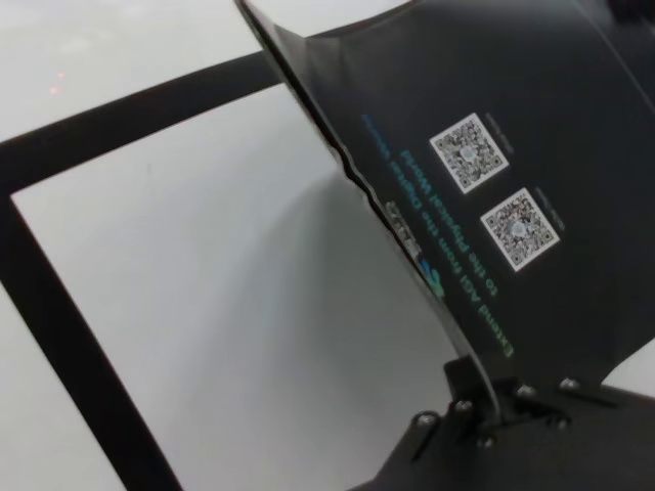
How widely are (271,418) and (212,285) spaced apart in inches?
2.13

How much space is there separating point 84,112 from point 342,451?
0.517 feet

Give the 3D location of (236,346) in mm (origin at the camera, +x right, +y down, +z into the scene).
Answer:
(-37, 33, 229)

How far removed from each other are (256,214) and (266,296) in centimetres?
3.4

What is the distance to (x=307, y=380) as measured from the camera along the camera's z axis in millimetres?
238

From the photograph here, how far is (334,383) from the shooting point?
242mm

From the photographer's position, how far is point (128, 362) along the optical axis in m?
0.21

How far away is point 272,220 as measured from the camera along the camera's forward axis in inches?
9.83

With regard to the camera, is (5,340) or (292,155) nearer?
(5,340)

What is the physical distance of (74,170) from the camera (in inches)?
8.45

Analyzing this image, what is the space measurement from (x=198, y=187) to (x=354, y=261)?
0.07 meters

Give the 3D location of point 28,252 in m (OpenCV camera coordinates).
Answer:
(-0.100, -0.002, 0.202)

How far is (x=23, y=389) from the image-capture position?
0.636 feet

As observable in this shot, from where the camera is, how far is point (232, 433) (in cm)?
22.2

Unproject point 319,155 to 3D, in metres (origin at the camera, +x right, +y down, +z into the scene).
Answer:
(-0.007, -0.044, 0.267)

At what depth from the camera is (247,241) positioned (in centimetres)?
24.2

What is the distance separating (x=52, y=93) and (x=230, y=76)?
0.07m

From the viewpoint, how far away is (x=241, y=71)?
25.9 centimetres

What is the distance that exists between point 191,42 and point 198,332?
129mm
